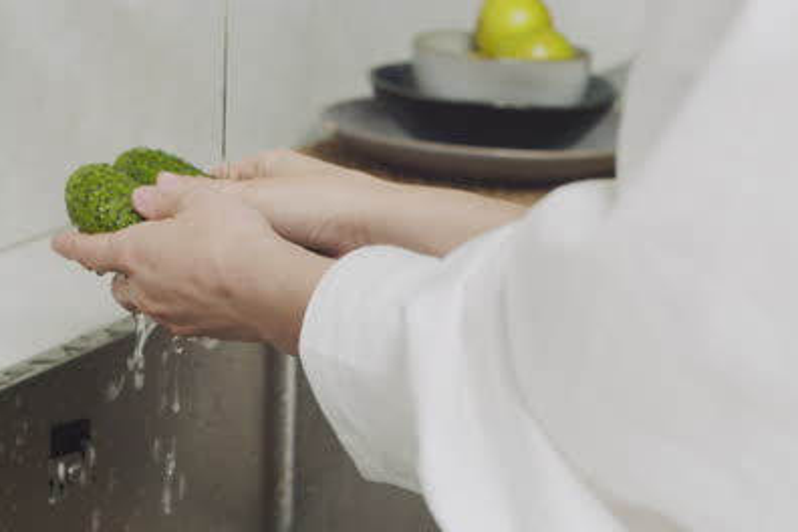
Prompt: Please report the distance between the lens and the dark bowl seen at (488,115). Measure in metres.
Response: I'd say 1.934 metres.

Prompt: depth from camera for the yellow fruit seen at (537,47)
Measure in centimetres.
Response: Somewhere near 199.0 centimetres.

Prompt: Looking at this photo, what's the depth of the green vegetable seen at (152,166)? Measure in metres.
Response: Somewhere near 1.503 metres.

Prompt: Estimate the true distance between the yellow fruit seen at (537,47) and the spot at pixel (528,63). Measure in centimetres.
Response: They're about 5.0 centimetres apart.

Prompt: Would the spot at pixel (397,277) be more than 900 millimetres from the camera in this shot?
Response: yep

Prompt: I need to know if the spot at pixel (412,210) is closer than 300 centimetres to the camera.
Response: yep

